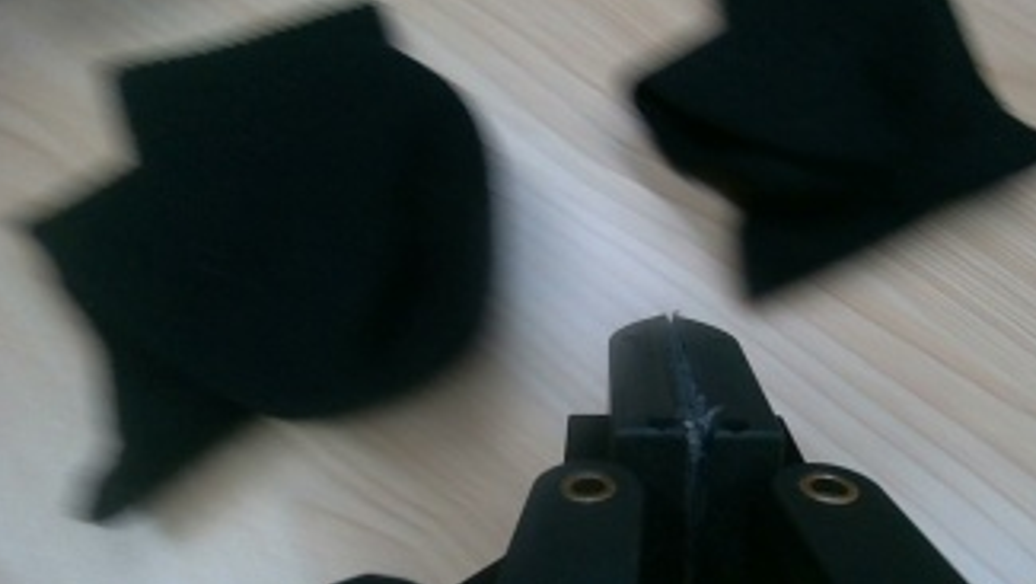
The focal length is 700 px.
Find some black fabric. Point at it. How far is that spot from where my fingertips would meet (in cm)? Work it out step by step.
Where the fingertips would meet: at (653, 387), depth ≈ 11.2 cm
Black fabric: at (272, 263), depth ≈ 16.1 cm
Ahead = object depth − fingertip depth = 16.1 − 11.2 = 4.9 cm
Right of the fingertips ≈ -8.5 cm
Down from the fingertips ≈ -2.6 cm
Straight-line distance = √(ahead² + right² + down²) = √(4.9² + (-8.5)² + (-2.6)²) = 10.1 cm
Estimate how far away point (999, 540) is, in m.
0.144
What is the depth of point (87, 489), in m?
0.140
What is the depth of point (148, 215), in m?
0.165
